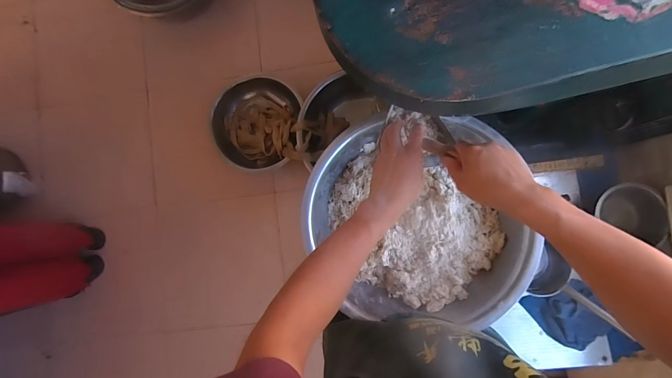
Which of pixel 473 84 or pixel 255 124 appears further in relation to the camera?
pixel 255 124

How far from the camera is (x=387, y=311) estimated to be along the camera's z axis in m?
0.630

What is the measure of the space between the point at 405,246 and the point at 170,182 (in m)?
1.375

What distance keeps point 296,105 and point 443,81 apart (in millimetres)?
1212

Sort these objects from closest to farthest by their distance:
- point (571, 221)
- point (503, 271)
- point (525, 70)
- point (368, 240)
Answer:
point (525, 70), point (571, 221), point (368, 240), point (503, 271)

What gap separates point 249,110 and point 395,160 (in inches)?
44.81

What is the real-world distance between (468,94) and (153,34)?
1741 millimetres

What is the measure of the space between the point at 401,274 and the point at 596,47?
491 mm

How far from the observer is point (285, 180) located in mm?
1467

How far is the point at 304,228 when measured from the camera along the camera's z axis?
24.39 inches

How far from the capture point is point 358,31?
0.960 feet

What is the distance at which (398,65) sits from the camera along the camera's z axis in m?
0.292

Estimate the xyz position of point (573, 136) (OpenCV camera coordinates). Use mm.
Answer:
(657, -146, 852)

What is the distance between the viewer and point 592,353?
806mm

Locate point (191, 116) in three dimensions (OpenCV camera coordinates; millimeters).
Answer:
(-795, -400, 1695)

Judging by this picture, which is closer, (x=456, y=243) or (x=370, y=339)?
(x=370, y=339)

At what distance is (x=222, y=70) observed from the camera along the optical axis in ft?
5.857

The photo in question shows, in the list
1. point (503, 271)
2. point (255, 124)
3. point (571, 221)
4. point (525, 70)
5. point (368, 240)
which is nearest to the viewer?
point (525, 70)

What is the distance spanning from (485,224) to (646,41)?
1.442 feet

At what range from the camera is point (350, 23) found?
0.960 feet

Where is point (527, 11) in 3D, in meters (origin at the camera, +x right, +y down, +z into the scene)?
(0.175, -0.163, 0.282)

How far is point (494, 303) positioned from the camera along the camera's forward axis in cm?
57.3

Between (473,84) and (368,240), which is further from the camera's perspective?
(368,240)
